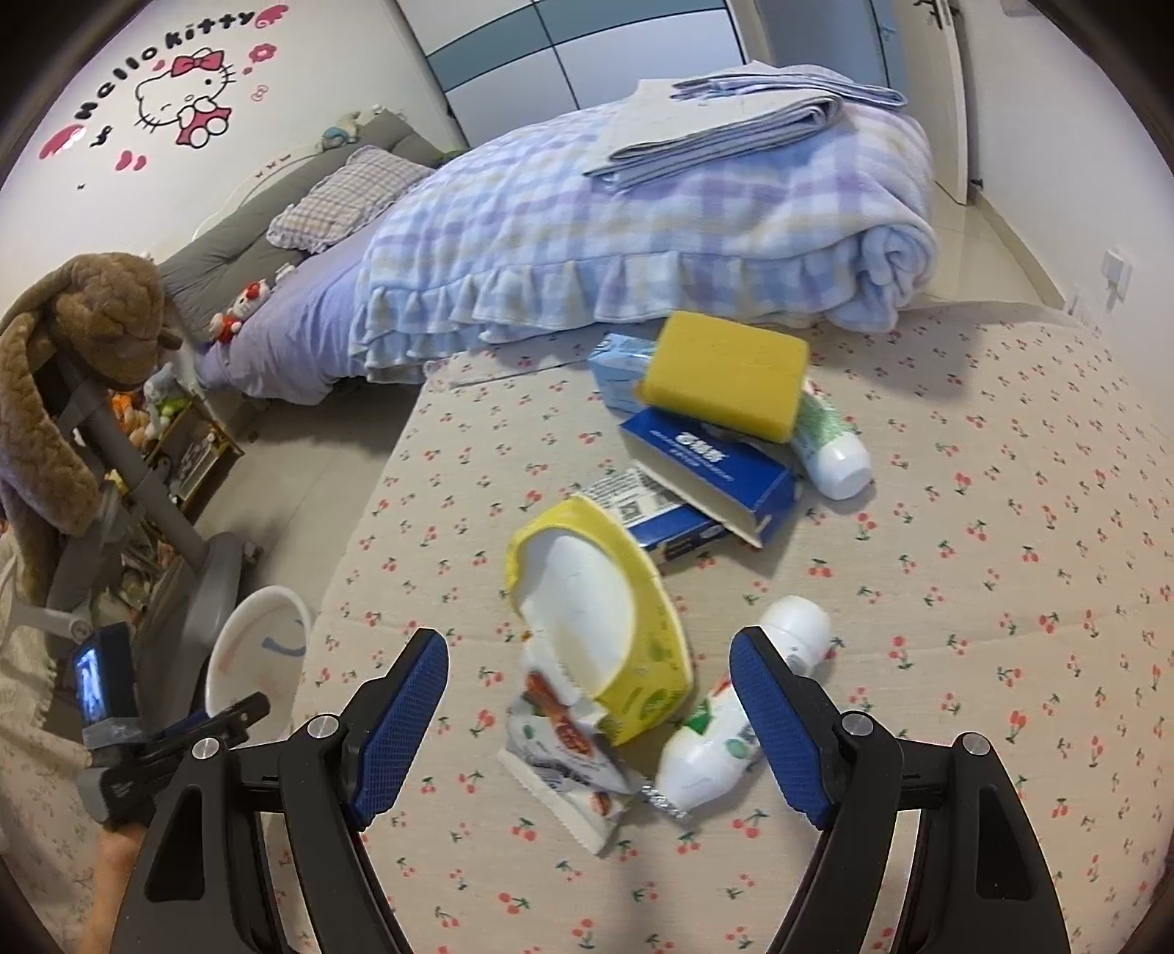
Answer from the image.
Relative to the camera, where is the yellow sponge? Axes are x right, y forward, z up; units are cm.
[7.2, 23.1, 7.9]
